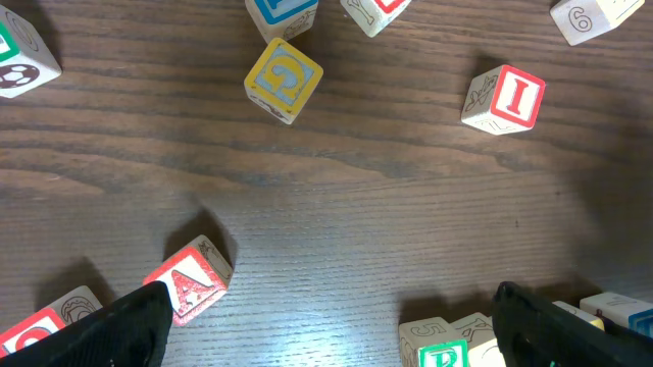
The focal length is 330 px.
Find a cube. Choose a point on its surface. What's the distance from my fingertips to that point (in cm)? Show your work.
Where the fingertips would meet: at (326, 301), depth ~ 9.5 cm
Cube: at (189, 282), depth ~ 16.1 cm
Ahead = object depth - fingertip depth = 16.1 - 9.5 = 6.6 cm
Right of the fingertips ~ -6.8 cm
Down from the fingertips ~ 1.5 cm
Straight-line distance = sqrt(ahead**2 + right**2 + down**2) = sqrt(6.6**2 + (-6.8)**2 + 1.5**2) = 9.6 cm
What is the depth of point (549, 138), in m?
0.23
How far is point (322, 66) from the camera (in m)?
0.20
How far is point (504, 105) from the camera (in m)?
0.19
